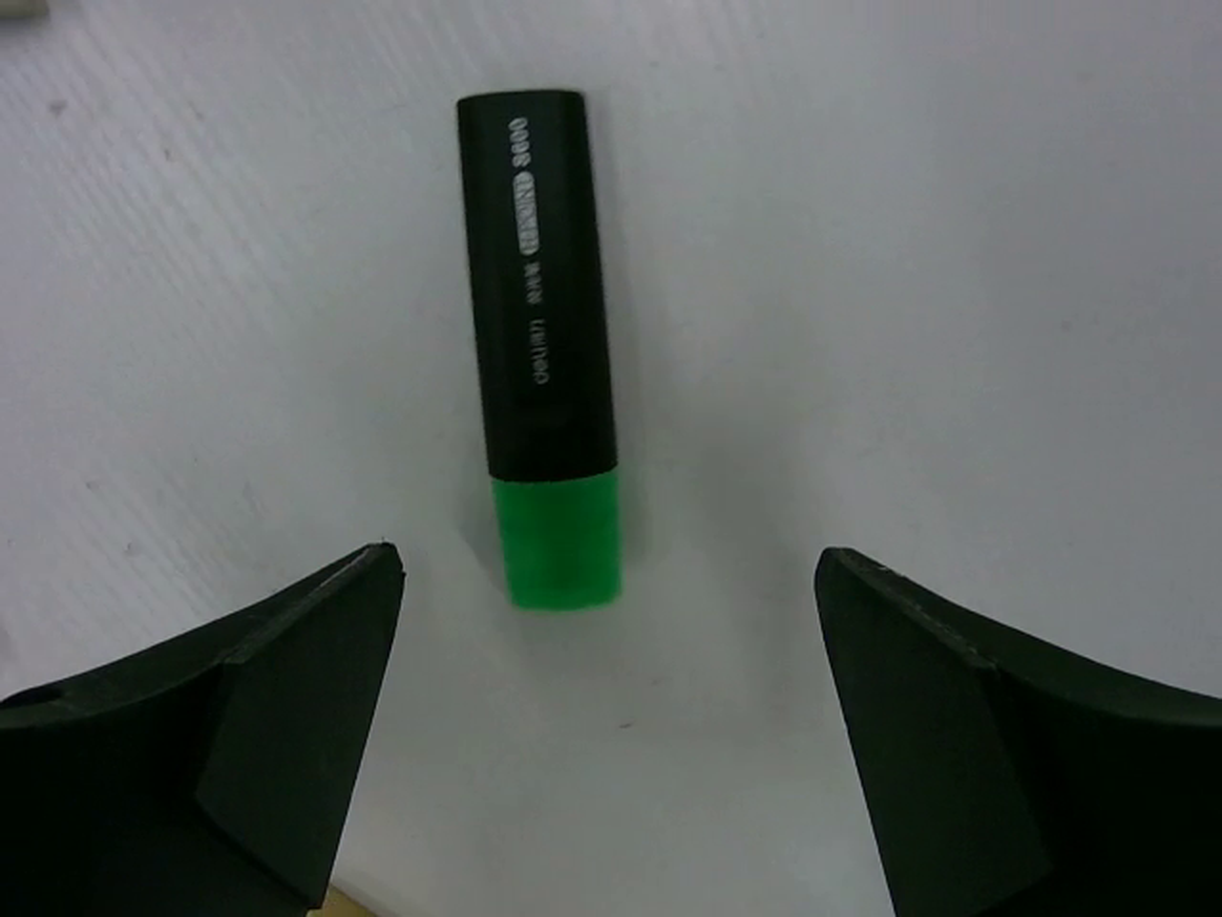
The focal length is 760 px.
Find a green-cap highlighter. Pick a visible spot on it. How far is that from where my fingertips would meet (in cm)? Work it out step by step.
Where the fingertips would meet: pixel (604, 561), depth ~ 14.9 cm
Green-cap highlighter: pixel (527, 176), depth ~ 13.4 cm
Ahead = object depth - fingertip depth = 13.4 - 14.9 = -1.5 cm
Right of the fingertips ~ -1.4 cm
Down from the fingertips ~ -7.1 cm
Distance = sqrt(ahead**2 + right**2 + down**2) = sqrt((-1.5)**2 + (-1.4)**2 + (-7.1)**2) = 7.4 cm
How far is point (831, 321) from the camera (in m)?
0.16
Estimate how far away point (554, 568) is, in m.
0.16
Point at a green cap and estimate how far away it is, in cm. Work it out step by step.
Pixel: (558, 524)
Opposite edges: (503, 547), (619, 538)
Apparent size = sqrt((619 - 503)**2 + (547 - 538)**2) = 116 px
Physical size ~ 2.5 cm
Distance = focal length * physical size / apparent size = 760 * 2.5 / 116 = 16.4 cm
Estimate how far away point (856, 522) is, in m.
0.18
